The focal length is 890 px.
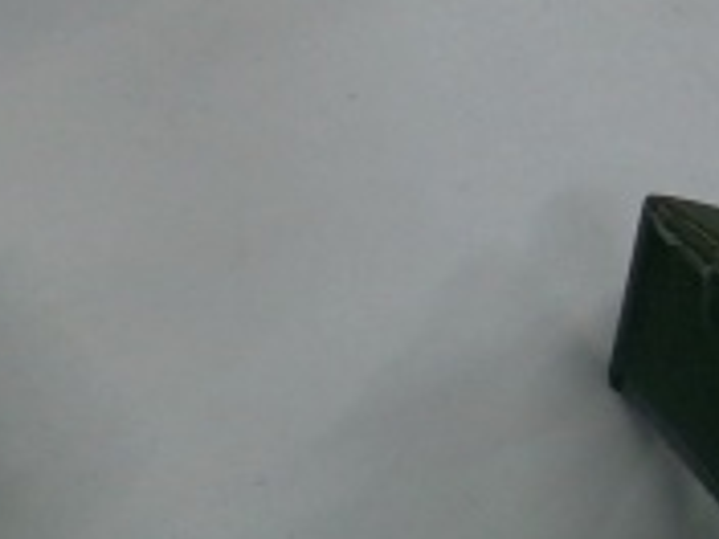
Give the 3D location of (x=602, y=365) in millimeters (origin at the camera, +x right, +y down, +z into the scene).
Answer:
(28, 11, 110)

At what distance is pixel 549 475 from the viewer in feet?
0.34

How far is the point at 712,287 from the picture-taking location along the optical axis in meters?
0.09

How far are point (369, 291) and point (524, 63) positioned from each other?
0.138ft

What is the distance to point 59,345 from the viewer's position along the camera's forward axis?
99 millimetres

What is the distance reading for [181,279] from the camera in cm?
10.5

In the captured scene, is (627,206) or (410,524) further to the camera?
(627,206)

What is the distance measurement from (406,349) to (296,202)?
2.3 centimetres

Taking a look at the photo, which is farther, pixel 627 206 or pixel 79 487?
pixel 627 206

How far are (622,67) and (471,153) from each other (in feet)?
0.09

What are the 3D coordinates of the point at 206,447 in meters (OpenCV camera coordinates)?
(-0.017, 0.020, 0.098)

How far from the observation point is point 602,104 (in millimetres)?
126

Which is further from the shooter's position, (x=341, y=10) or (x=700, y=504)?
(x=341, y=10)

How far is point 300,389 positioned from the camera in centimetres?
10.2

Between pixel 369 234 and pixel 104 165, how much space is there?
3.5 centimetres

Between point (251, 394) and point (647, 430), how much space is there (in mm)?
45

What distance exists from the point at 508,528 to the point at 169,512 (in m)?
0.04

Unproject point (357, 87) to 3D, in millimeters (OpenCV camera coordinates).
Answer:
(-1, -25, 121)

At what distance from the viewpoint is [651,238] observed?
93 mm

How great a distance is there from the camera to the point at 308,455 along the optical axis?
3.90 inches

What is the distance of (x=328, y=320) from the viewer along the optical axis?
106 millimetres
